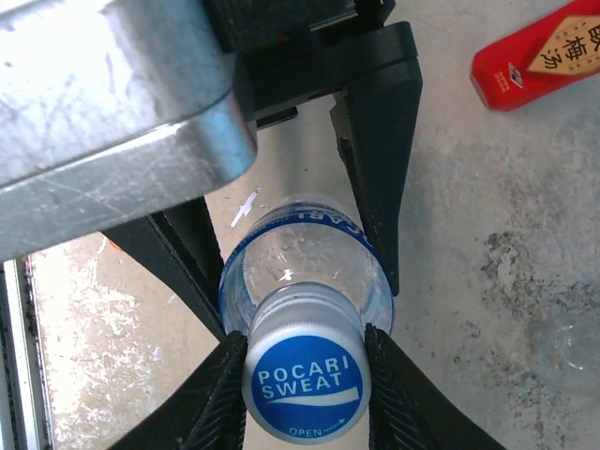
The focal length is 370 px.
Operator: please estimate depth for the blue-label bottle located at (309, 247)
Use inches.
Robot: Roughly 5 in
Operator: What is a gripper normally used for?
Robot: It is used to grasp and hold things.
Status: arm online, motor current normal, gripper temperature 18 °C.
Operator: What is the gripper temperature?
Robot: 18 °C
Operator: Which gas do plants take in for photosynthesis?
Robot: Carbon dioxide
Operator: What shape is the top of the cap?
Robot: The top of the cap is round.
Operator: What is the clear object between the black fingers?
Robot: It is a plastic drink bottle.
